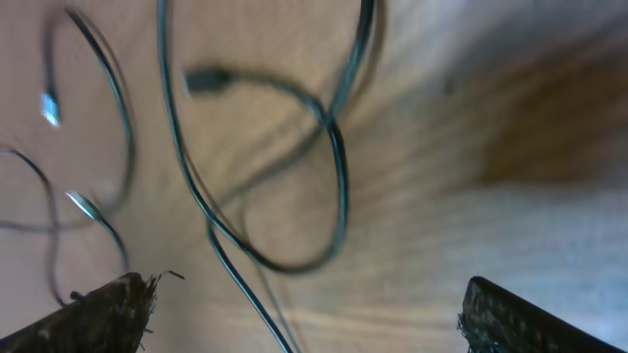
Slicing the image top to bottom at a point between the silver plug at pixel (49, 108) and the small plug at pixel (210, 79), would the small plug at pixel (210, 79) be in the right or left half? right
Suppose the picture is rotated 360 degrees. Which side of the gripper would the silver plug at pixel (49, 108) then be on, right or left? left
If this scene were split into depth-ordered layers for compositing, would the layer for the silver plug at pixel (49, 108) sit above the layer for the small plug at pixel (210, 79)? no
